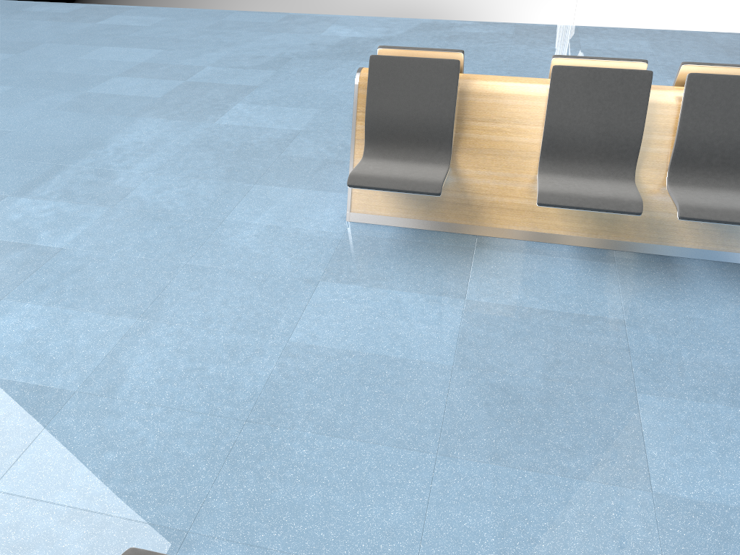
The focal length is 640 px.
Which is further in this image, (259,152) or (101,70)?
(101,70)

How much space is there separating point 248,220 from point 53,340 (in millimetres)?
1303

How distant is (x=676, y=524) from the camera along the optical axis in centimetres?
208

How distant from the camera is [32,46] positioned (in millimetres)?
7151

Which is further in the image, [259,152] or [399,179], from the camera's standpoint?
[259,152]

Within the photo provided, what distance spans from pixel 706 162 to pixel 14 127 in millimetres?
4914

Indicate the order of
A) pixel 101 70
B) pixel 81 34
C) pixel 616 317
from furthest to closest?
pixel 81 34, pixel 101 70, pixel 616 317

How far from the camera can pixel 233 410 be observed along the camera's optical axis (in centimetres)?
251

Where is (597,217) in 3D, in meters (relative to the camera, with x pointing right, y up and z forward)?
(1.24, 0.33, 3.47)

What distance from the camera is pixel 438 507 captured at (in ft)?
7.01

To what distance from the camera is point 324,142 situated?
189 inches

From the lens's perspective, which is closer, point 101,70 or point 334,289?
point 334,289

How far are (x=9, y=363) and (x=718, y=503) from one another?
9.21ft

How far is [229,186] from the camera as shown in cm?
418

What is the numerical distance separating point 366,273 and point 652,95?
5.67 ft

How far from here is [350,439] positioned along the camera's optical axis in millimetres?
2387

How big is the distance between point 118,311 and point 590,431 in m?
2.17

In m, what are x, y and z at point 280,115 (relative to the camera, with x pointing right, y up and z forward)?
(-0.74, 1.33, 5.26)

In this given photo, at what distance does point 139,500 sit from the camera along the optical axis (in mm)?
2169

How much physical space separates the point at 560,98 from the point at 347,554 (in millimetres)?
2457

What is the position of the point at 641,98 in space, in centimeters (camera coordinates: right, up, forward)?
(137, 90, 323)

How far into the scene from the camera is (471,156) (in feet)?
11.6

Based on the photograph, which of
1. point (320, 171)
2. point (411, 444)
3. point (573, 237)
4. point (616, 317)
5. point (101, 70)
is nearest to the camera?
point (411, 444)
